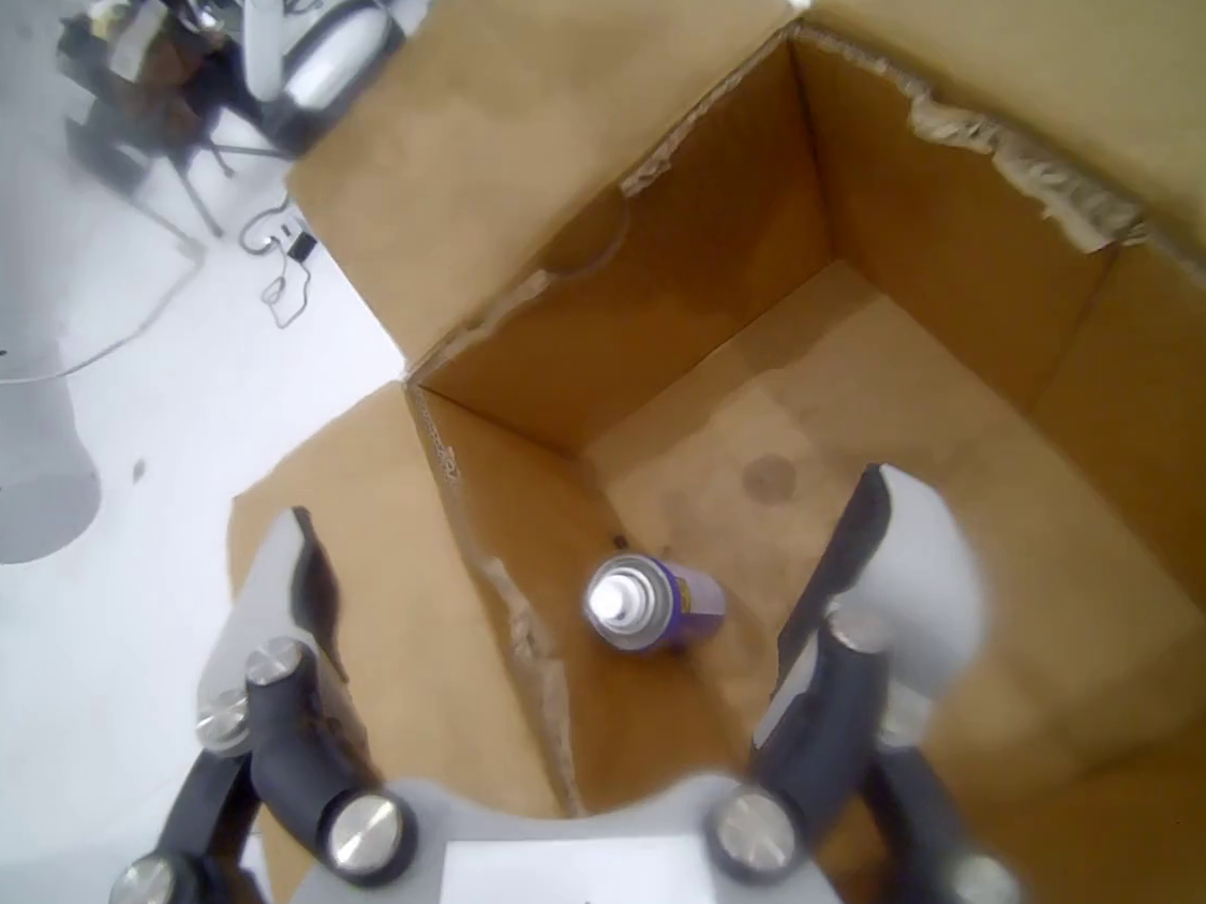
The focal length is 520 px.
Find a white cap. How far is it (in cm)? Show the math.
Location: (612, 599)
Edges: (587, 601), (648, 601)
Size in pixels = 648 - 587 = 61 px
True size ≈ 2.6 cm
Depth = focal length × true size / size in pixels = 520 × 2.6 / 61 = 22.2 cm
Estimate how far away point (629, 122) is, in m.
0.21
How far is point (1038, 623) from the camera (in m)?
0.23
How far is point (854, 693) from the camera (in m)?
0.07
